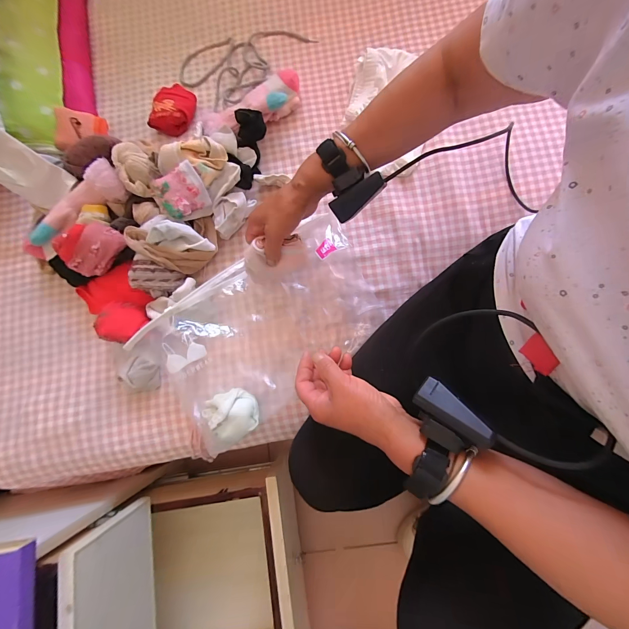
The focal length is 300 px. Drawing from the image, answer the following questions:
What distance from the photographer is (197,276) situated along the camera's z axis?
19.90 inches

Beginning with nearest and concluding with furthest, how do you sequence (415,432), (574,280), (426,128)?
(574,280) → (415,432) → (426,128)

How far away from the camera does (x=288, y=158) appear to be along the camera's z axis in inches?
21.21

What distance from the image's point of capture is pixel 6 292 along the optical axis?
0.52 m

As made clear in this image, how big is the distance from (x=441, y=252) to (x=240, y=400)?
41.5 cm

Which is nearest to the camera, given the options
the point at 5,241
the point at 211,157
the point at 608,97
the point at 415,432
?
the point at 608,97

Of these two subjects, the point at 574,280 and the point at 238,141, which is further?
the point at 238,141

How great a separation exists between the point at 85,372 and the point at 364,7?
3.546 ft

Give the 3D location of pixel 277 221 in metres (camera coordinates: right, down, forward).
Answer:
(-0.047, -0.121, 0.376)

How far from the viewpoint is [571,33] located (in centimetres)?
16.3

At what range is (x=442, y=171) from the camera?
19.74 inches

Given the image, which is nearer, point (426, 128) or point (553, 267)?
point (553, 267)

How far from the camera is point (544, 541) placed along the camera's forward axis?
21.5 centimetres

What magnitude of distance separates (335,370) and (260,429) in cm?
22.6

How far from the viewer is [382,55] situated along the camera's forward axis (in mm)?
490

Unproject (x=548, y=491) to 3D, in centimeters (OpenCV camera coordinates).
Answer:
(18.7, 14.0, 23.7)

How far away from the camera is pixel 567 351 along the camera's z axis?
20.2 cm

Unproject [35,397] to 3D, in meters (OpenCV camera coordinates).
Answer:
(-0.444, 0.131, 0.496)

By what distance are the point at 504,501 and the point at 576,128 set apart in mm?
264

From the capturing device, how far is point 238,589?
663 millimetres

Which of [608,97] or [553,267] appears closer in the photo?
[608,97]

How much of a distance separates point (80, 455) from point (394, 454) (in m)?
0.50

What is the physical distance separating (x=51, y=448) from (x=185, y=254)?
366 mm
